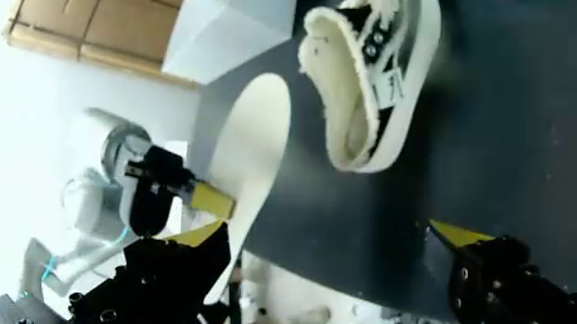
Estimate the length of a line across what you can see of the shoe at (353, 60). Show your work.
Physical span: about 13.9 cm
Opposite edges: (302, 42), (423, 86)
Apparent span = sqrt((423 - 302)^2 + (86 - 42)^2) = 129 px
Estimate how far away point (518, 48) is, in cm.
21.3
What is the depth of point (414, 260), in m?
0.252
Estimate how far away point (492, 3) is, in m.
0.235
